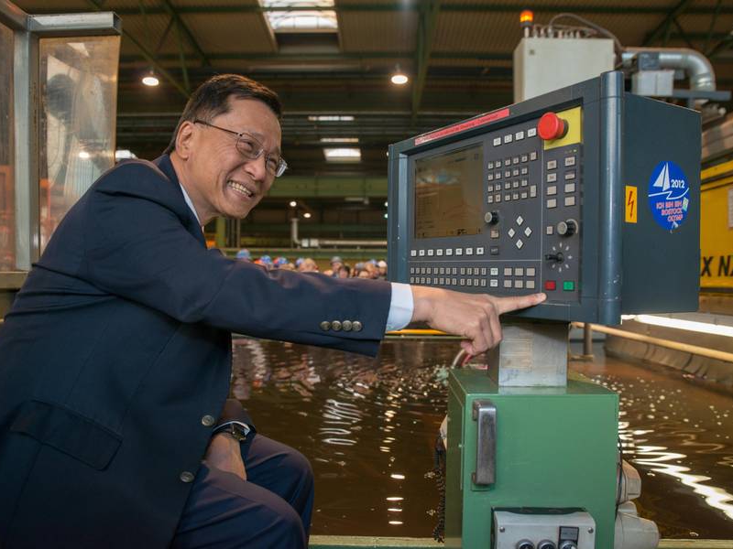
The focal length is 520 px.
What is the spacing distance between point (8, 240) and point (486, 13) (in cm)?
613

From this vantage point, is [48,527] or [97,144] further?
[97,144]

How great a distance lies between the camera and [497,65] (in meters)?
7.66

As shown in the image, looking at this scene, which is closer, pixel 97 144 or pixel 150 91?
pixel 97 144

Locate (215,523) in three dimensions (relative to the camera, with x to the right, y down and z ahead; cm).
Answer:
(-26, 43, 89)

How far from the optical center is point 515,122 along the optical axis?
102 centimetres

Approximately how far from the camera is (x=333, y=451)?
6.86ft

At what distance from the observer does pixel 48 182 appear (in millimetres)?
1971

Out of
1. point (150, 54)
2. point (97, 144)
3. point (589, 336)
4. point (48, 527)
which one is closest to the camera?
point (48, 527)

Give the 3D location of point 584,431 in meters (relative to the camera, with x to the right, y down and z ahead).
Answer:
(0.41, 0.30, 0.97)

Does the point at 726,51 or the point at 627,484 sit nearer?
the point at 627,484

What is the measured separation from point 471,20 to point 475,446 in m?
6.73

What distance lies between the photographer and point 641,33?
6.83 m

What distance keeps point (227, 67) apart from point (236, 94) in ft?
25.9

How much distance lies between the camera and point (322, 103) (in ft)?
29.7

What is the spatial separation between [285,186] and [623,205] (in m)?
9.19

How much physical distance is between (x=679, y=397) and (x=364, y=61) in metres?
6.46

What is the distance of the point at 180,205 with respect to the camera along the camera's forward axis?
35.7 inches

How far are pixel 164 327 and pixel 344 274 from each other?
7852 mm

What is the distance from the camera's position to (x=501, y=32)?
6854 millimetres

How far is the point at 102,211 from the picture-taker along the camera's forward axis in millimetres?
851

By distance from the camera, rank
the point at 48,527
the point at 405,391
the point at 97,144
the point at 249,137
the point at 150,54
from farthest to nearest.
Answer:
the point at 150,54, the point at 405,391, the point at 97,144, the point at 249,137, the point at 48,527

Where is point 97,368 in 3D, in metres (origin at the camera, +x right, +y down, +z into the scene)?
(-0.44, 0.15, 0.85)
